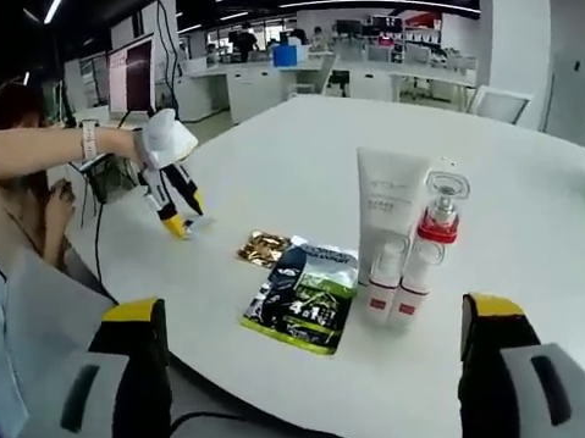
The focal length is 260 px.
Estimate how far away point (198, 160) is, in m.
0.651
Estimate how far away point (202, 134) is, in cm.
304.5
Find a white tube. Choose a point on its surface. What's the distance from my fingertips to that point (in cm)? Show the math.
Where the fingertips would meet: at (334, 290), depth ≈ 12.8 cm
White tube: at (391, 176), depth ≈ 19.8 cm
Ahead = object depth − fingertip depth = 19.8 − 12.8 = 7.0 cm
Right of the fingertips ≈ 5.1 cm
Down from the fingertips ≈ -6.3 cm
Straight-line distance = √(ahead² + right² + down²) = √(7.0² + 5.1² + (-6.3)²) = 10.7 cm
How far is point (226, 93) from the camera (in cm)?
363.5
